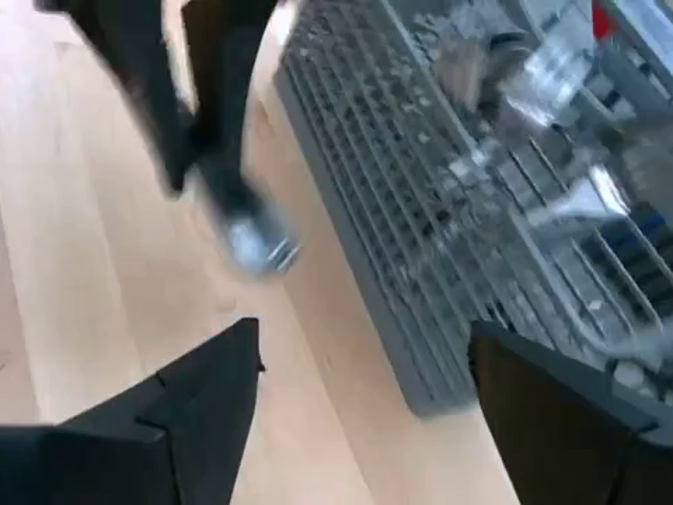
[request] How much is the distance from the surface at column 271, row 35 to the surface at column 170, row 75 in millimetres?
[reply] I'd say 301 mm.
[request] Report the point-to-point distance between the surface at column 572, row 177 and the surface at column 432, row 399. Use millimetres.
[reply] ~149 mm
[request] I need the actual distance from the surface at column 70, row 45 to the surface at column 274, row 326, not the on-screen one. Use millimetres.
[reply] Straight line: 235 mm.
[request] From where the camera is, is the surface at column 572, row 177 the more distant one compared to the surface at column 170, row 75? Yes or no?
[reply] yes
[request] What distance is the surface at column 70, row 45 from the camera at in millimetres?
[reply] Looks like 299 mm.
